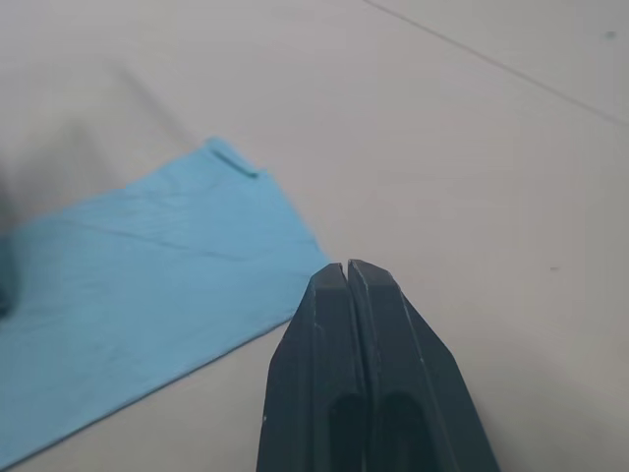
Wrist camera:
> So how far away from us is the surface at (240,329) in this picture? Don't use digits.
Ninety-seven millimetres.
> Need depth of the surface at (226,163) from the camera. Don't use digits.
One hundred thirty-four millimetres.
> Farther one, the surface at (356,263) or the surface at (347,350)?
The surface at (356,263).
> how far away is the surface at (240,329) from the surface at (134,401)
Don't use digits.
Twenty-eight millimetres.
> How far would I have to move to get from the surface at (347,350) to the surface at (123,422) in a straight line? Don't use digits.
Fifty-seven millimetres.
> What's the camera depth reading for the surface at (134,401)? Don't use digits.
Eighty-seven millimetres.
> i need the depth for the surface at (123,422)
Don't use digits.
Eighty-four millimetres.
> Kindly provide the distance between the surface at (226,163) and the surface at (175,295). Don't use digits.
Fifty-two millimetres.
